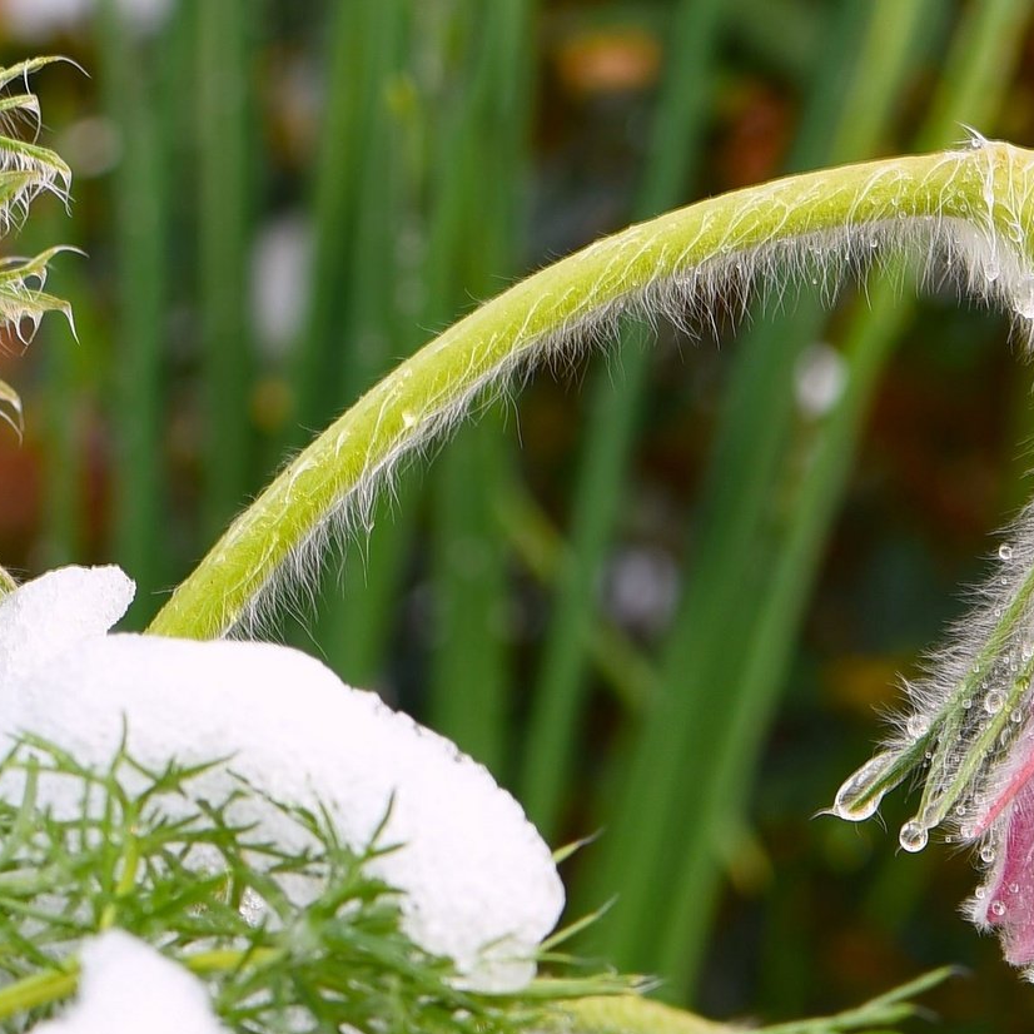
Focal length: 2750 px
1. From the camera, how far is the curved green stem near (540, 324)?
16.8 cm.
